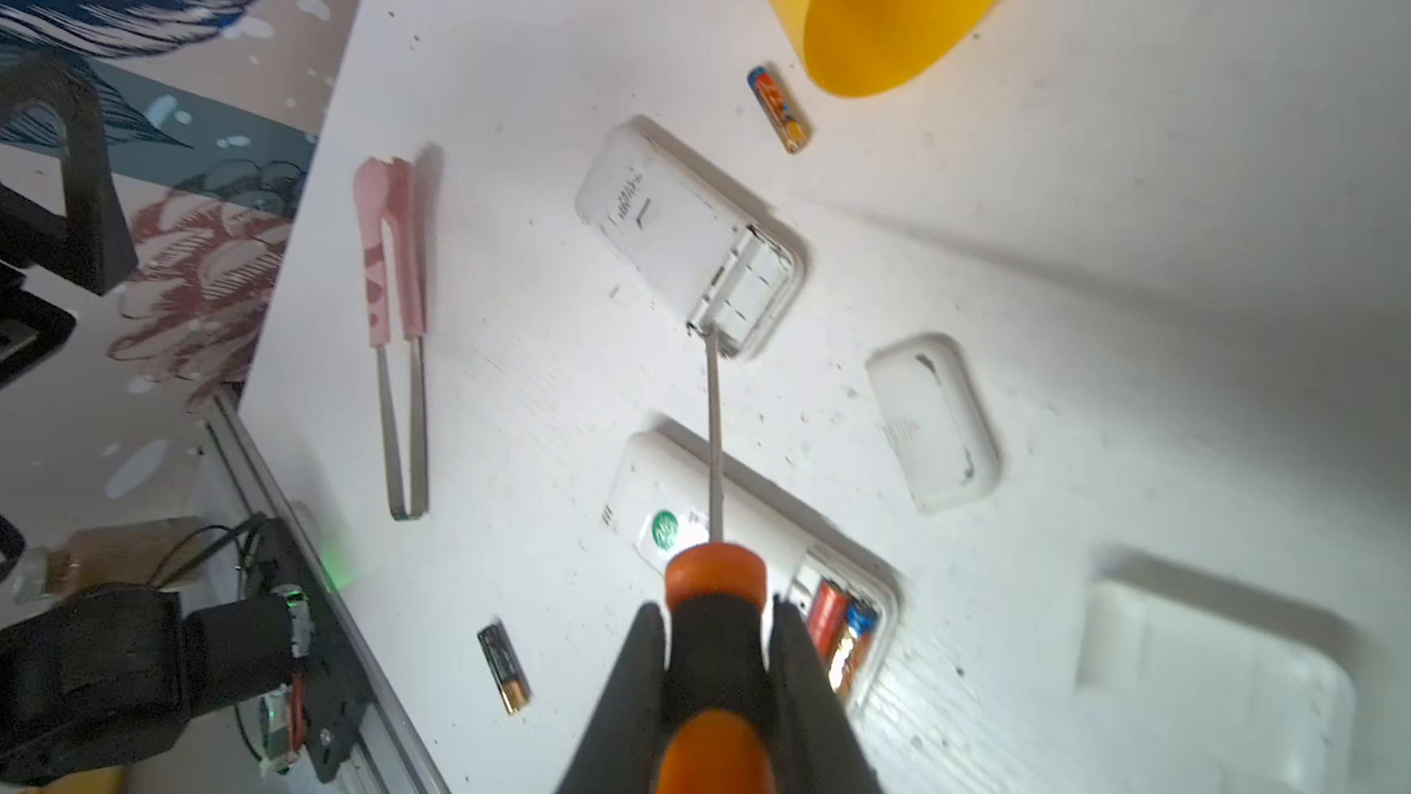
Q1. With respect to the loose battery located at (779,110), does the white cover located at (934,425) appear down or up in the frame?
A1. Down.

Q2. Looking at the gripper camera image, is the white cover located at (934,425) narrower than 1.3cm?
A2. No.

